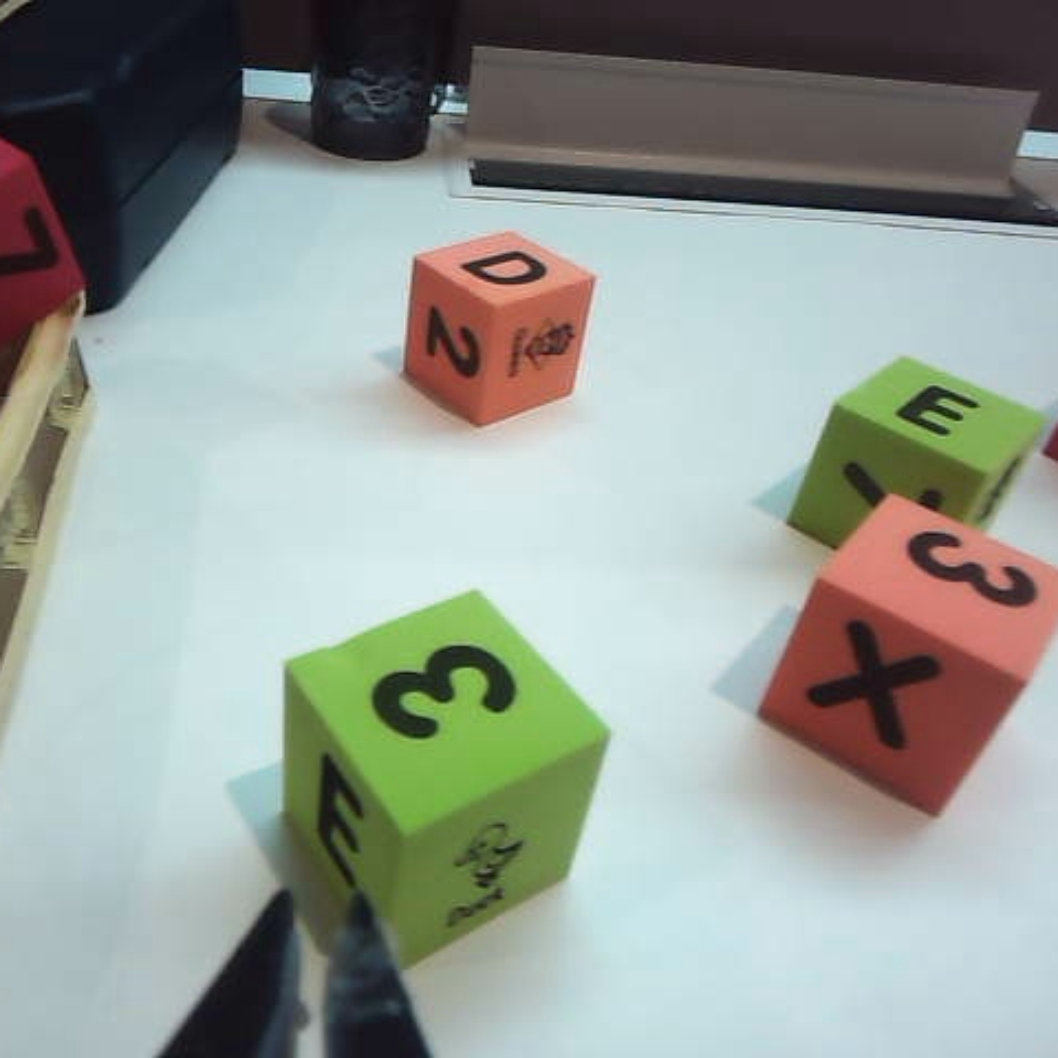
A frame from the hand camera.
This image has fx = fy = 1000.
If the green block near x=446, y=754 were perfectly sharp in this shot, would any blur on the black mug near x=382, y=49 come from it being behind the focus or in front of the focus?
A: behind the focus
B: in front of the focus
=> A: behind the focus
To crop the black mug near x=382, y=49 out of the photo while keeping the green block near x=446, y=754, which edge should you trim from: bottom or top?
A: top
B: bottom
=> A: top
